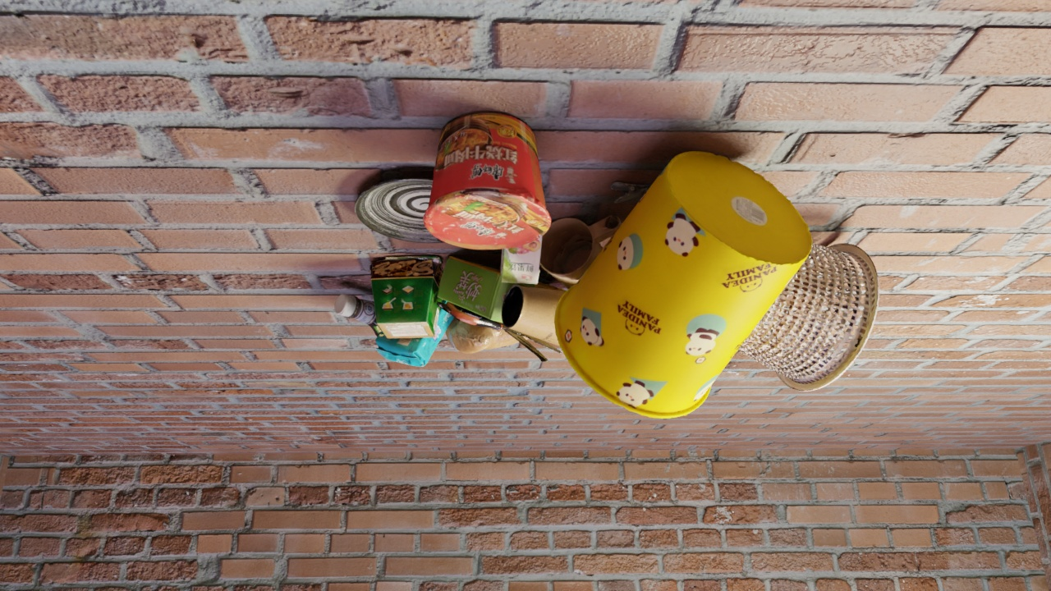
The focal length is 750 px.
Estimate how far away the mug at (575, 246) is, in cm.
106.4
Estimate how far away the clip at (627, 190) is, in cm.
95.3
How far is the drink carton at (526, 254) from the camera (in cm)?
98.9
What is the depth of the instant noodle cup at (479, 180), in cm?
83.1
